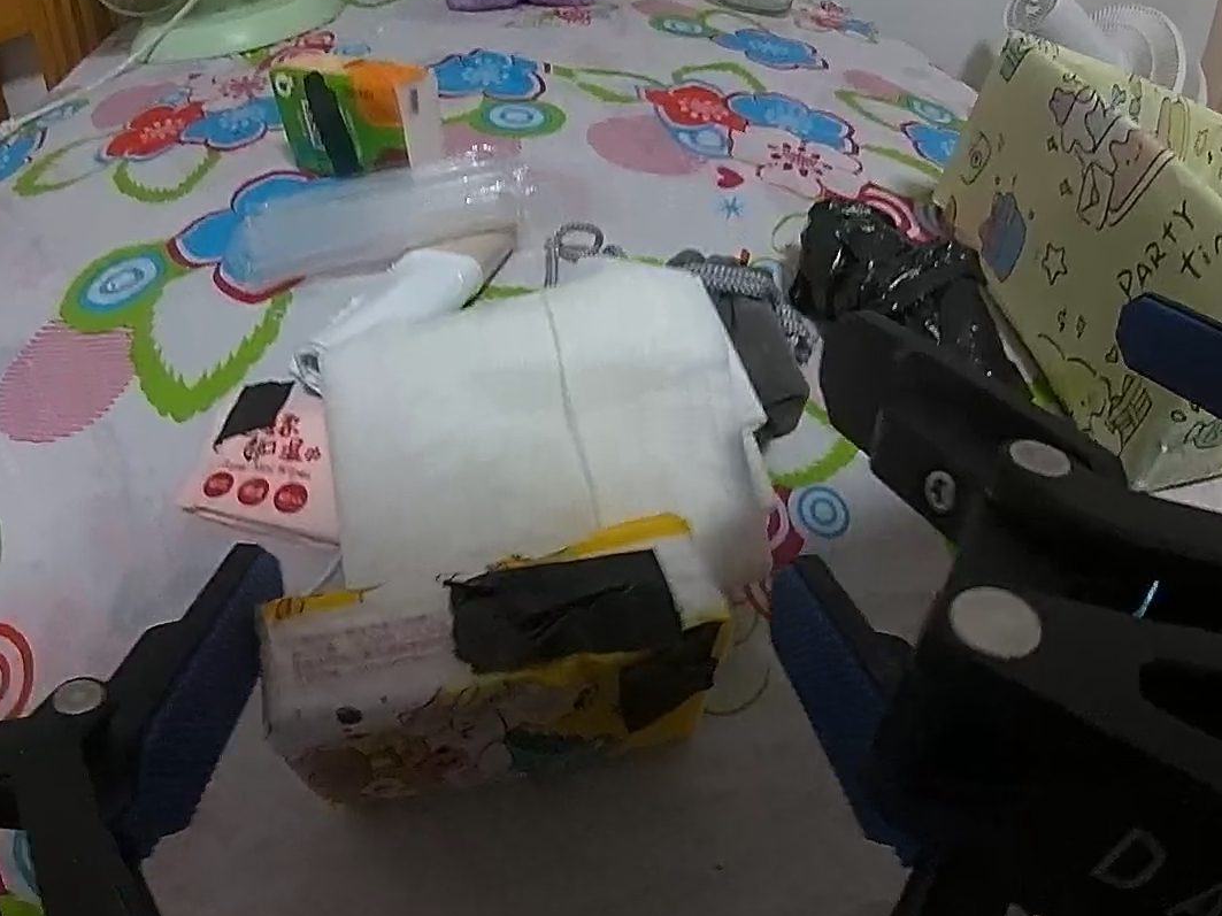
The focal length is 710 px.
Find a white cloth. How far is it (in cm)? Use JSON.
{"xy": [529, 423], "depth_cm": 13.9}
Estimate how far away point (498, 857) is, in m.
0.112
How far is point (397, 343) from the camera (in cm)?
15.1
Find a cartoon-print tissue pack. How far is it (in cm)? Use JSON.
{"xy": [586, 652], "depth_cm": 9.4}
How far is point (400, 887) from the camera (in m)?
0.106
